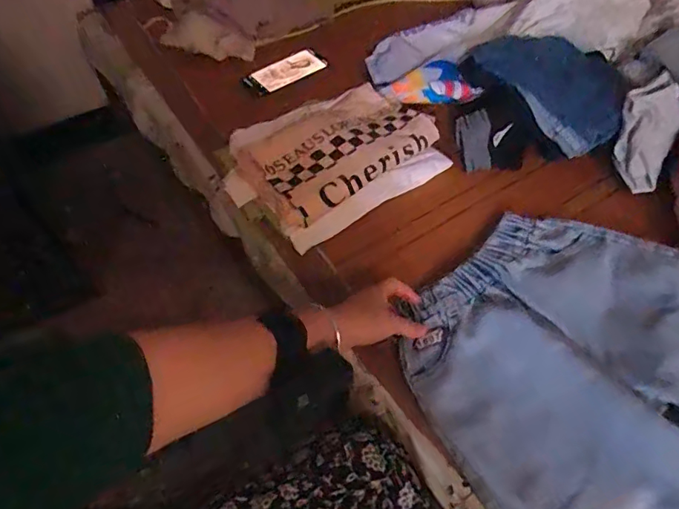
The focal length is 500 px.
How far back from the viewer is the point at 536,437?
510 mm

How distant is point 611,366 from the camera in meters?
0.55

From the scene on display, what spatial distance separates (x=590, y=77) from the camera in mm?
785

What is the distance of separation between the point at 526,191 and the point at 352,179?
0.27 metres

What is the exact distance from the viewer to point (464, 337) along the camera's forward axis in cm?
57.2

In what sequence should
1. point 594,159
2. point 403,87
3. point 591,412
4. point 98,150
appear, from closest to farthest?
1. point 591,412
2. point 594,159
3. point 403,87
4. point 98,150

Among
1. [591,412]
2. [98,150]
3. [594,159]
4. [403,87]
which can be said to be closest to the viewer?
[591,412]

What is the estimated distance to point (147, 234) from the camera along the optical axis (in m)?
0.96

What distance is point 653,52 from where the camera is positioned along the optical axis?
0.75m

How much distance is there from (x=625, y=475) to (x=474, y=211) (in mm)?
391

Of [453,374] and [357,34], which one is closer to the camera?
[453,374]

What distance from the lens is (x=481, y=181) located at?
2.517 ft

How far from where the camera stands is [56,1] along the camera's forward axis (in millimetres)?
1102

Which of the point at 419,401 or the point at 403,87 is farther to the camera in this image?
the point at 403,87

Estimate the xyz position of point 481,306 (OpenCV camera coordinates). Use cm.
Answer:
(17.0, 6.2, 59.6)

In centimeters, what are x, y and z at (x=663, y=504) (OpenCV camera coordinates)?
(30.6, 23.7, 47.1)

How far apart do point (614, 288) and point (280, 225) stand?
17.16 inches

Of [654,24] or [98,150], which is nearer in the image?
[654,24]

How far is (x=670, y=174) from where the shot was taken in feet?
2.27

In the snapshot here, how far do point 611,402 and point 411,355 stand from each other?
0.21 metres

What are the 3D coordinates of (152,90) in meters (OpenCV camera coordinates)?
(-0.348, -0.306, 0.926)

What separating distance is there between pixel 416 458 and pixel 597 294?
294mm

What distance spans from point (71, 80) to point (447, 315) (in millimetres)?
1123
